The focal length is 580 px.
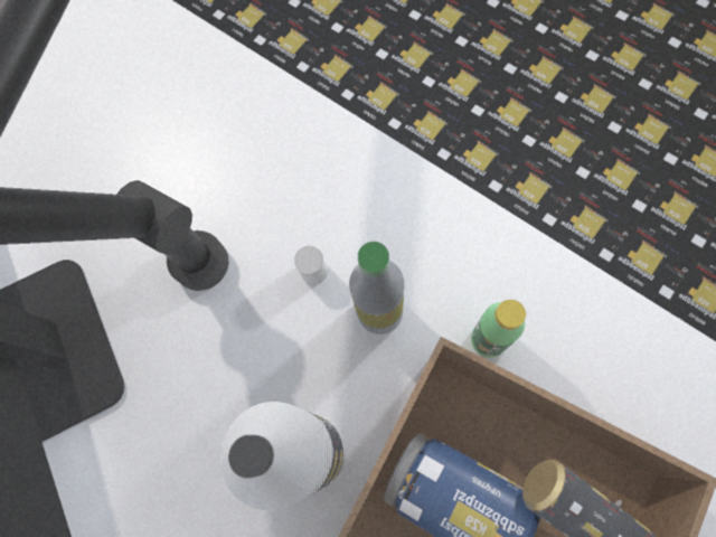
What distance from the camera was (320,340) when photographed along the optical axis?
751 mm

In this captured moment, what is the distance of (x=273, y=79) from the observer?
2.866 feet

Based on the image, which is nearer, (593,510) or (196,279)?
(593,510)

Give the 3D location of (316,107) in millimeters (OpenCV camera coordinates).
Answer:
(-62, -237, 854)

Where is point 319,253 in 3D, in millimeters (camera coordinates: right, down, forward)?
(-49, -19, 732)

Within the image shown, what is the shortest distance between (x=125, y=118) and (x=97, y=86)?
0.251 feet

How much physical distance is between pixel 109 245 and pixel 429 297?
450 millimetres

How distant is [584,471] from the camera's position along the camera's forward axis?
682 millimetres

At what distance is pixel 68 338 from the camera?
763 millimetres

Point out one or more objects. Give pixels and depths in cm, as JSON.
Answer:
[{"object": "jar", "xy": [455, 495], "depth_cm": 57.8}, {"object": "cylinder", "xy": [311, 264], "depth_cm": 72.8}, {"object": "bottle", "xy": [377, 289], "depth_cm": 58.5}]

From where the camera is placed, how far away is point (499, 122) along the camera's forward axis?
1825 millimetres

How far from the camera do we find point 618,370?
28.19 inches

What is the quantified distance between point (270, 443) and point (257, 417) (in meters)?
0.048

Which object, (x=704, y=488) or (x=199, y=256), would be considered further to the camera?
(x=199, y=256)

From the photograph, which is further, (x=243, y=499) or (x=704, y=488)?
(x=704, y=488)

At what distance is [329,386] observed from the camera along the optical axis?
73.3 centimetres

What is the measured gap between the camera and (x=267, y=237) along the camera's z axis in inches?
31.43

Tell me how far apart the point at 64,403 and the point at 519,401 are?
0.570 meters
